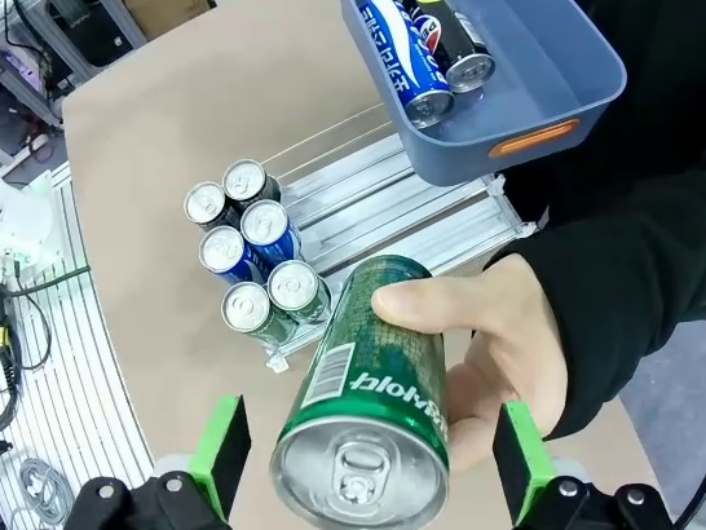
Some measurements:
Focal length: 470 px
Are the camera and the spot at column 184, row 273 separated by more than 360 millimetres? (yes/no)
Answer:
yes
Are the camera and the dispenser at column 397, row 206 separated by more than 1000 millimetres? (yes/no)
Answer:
no
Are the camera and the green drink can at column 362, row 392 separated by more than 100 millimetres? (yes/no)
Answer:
yes
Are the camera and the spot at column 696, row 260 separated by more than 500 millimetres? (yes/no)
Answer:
no
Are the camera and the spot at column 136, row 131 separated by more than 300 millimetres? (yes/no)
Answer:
yes
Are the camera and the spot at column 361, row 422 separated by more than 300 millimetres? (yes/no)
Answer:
no
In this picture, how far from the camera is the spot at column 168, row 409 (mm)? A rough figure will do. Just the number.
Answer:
584
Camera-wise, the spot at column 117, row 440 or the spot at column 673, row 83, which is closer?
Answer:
spot at column 673, row 83
